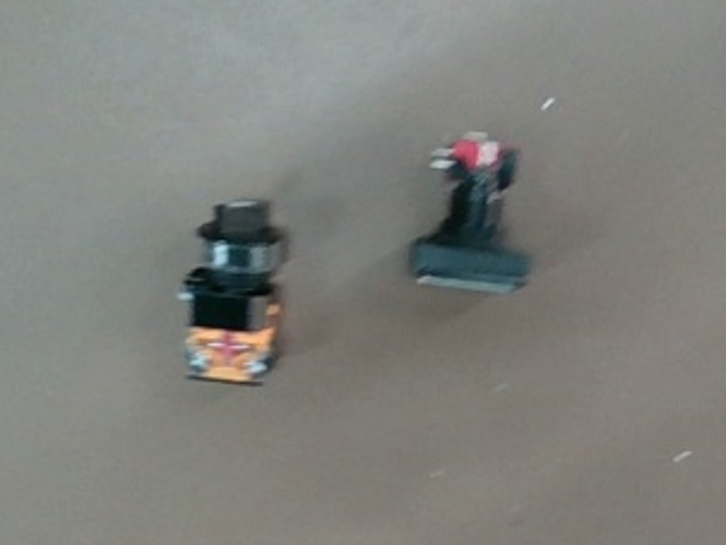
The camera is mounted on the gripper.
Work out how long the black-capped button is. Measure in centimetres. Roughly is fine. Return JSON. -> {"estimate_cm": 8}
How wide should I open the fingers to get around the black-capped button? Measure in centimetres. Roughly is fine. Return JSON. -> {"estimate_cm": 4}
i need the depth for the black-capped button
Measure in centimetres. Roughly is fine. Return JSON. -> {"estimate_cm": 40}
